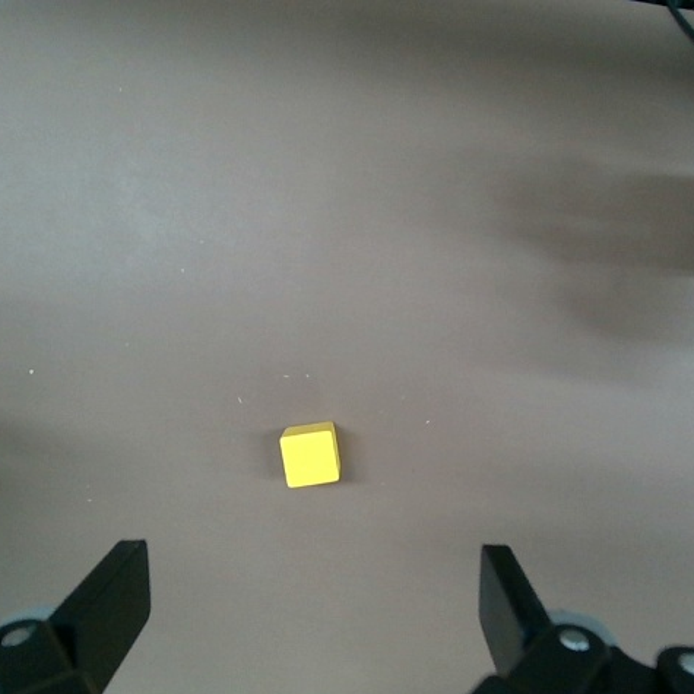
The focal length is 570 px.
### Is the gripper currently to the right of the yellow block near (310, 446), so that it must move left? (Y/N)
Y

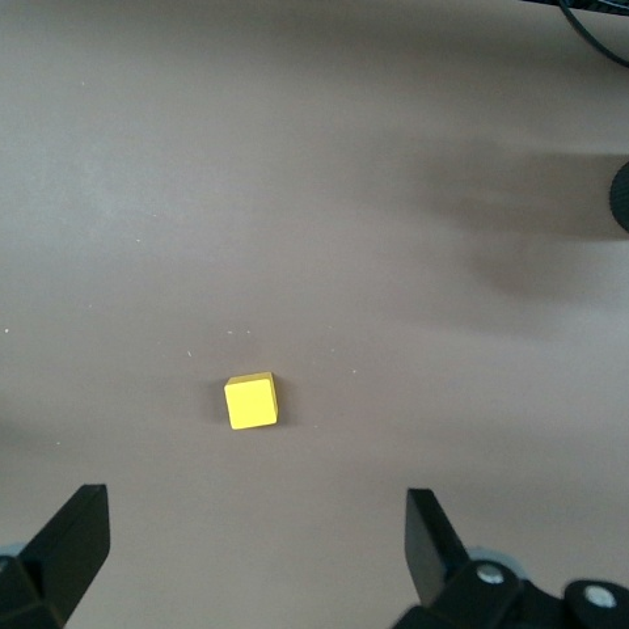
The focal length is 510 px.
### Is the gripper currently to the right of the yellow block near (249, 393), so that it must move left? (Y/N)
Y

